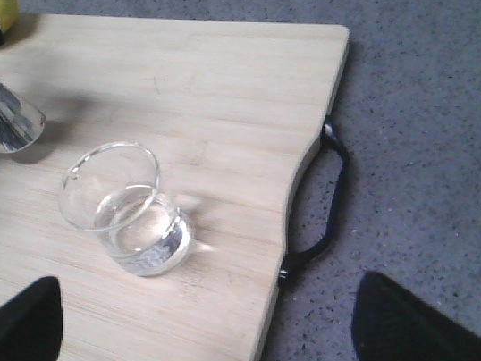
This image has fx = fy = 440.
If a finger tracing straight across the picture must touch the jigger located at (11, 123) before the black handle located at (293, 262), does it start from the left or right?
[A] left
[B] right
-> [A]
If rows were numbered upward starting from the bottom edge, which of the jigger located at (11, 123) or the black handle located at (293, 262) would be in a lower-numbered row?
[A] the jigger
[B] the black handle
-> [B]
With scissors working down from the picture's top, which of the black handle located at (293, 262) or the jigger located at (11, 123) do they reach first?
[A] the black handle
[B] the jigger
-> [B]
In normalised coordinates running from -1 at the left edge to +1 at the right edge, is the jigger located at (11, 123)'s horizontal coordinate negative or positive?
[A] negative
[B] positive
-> [A]
